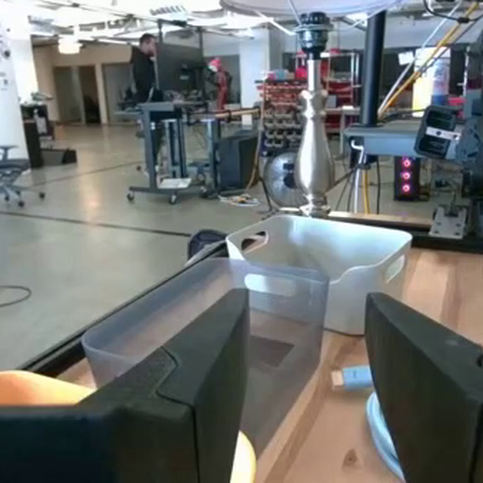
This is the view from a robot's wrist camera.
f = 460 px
My camera shows the orange bin located at (19, 392); should I move up or down in this frame to point straight at it? -> Down, in its own frame.
To center the gripper on the orange bin located at (19, 392), go left or right? -> Left, that's it.
Along the gripper's axis, how far is the orange bin located at (19, 392) ahead of the jaws (cm)? Roughly is fine. -> That'd be 14 cm.
